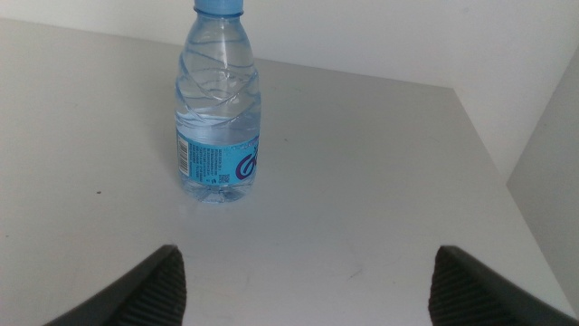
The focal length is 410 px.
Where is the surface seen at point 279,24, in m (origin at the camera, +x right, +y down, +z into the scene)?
(-0.006, -0.206, 0.601)

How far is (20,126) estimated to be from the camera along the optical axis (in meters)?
0.402

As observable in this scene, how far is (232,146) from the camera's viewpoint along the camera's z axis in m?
0.316

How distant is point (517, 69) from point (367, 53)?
0.742 feet

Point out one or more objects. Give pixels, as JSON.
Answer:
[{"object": "water bottle", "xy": [217, 108]}]

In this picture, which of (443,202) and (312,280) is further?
(443,202)

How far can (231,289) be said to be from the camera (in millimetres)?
276

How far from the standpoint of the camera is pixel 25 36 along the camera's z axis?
59.5 centimetres

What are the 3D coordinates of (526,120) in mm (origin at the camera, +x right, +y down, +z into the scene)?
(393, -72, 665)

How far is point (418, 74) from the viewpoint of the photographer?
0.634m

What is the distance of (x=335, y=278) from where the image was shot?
29.6 cm

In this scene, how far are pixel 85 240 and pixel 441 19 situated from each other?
534mm

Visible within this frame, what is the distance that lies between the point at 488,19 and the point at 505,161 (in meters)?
0.257

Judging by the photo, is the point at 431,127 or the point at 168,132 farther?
the point at 431,127

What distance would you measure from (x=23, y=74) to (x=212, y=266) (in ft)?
1.244

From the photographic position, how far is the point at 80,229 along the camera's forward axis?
0.302 m

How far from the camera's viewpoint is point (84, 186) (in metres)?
0.343
